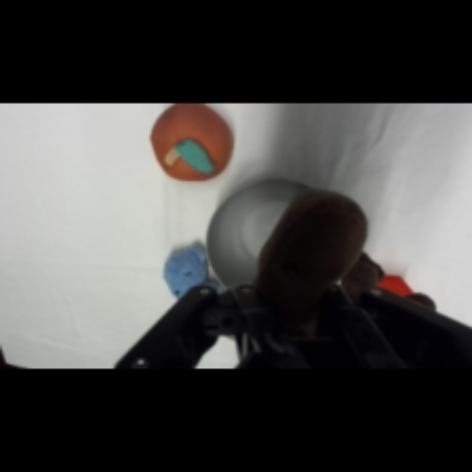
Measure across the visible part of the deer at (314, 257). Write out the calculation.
True span: about 3.5 cm
Opposite edges: (275, 231), (341, 275)
Span in the image = sqrt((341 - 275)^2 + (275 - 231)^2) = 79 px
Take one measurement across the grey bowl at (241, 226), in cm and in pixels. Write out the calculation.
True span: about 15.0 cm
Opposite edges: (217, 275), (274, 179)
Span in the image = sqrt((274 - 217)^2 + (275 - 179)^2) = 112 px
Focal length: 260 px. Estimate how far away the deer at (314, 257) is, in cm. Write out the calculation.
Distance = focal length * true span / span in the image = 260 * 3.5 / 79 = 11.5 cm
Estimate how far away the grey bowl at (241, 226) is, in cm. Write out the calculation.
Distance = focal length * true span / span in the image = 260 * 15.0 / 112 = 34.8 cm
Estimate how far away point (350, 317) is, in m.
0.094
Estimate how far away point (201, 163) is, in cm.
28.7
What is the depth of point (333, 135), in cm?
31.4
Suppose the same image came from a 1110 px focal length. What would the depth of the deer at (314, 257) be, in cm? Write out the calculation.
Distance = focal length * true span / span in the image = 1110 * 3.5 / 79 = 49.2 cm
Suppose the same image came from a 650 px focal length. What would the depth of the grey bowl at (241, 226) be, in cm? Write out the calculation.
Distance = focal length * true span / span in the image = 650 * 15.0 / 112 = 87.1 cm
